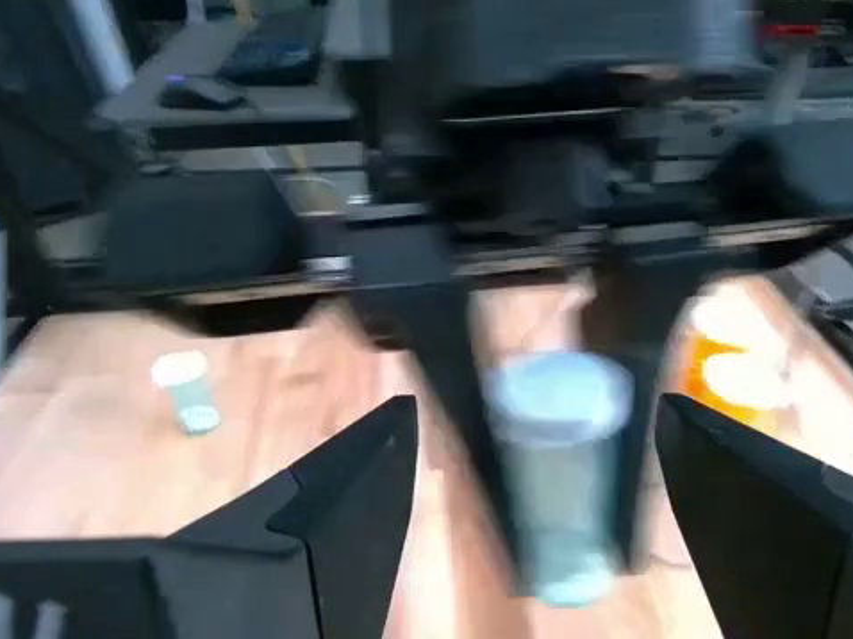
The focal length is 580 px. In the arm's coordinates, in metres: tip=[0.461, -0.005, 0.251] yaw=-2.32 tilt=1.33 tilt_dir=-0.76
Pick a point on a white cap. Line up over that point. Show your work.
White cap: at (179, 368)
Spot straight below the gripper: (543, 446)
Offset right in the image ≈ -0.225 m
Offset up in the image ≈ 0.232 m
Image right, in the arm's axes = (cos(yaw), sin(yaw)) = (cos(-2.32), sin(-2.32)) = (-0.681, -0.732)
Image up, in the arm's axes = (-sin(yaw), cos(yaw)) = (0.732, -0.681)
Move = offset right × image right + offset up × image up = -0.225 × (-0.681, -0.732) + 0.232 × (0.732, -0.681) = (0.323, 0.007) m
New position = tip + move = (0.461, -0.005) + (0.323, 0.007) = (0.784, 0.002) m
Length of the move = √(0.323² + 0.007²) = 0.323 m
Lined up before the move (within 0.02 m)? 0.323 ≥ 0.02, so no
